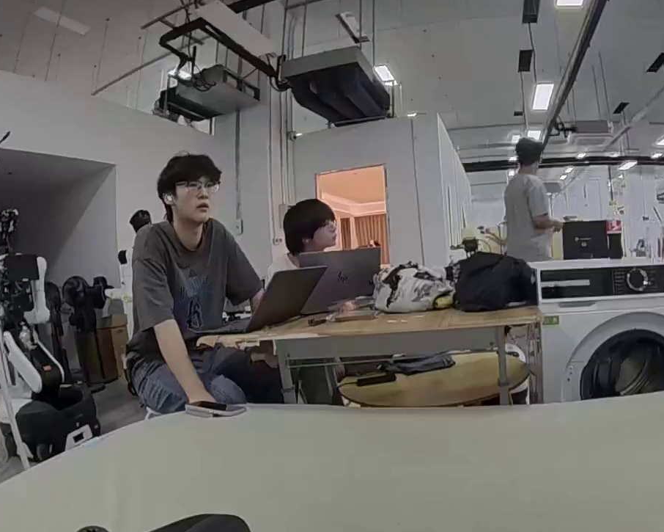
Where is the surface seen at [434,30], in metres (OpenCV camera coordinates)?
(1.533, -4.327, 6.778)

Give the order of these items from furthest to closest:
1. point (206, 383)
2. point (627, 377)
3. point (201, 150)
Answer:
point (201, 150) > point (206, 383) > point (627, 377)

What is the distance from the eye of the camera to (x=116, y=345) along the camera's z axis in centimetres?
422.9

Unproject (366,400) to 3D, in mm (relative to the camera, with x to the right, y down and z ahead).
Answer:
(107, 473, 1437)

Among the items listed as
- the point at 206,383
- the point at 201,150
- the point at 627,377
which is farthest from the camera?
the point at 201,150

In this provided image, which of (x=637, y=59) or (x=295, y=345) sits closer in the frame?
(x=295, y=345)

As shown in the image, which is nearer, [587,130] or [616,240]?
[616,240]

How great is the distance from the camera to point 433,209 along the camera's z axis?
605.8 centimetres

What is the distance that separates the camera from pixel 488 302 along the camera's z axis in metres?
1.11

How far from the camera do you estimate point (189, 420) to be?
1.01 metres

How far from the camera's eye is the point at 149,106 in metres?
5.54

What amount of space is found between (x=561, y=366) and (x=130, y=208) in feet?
16.27

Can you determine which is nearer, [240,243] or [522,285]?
[522,285]

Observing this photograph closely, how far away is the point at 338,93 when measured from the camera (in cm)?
530.2

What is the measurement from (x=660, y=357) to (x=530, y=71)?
26.374 feet

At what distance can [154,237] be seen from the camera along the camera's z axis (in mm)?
1405

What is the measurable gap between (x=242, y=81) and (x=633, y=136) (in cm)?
726.9

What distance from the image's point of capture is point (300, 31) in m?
6.17

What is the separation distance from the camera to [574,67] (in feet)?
16.64

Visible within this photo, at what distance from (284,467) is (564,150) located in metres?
8.60

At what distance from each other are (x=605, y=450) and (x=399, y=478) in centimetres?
33.9

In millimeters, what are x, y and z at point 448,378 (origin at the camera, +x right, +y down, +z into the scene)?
(450, 447, 1569)

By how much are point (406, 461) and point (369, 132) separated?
6.17 m
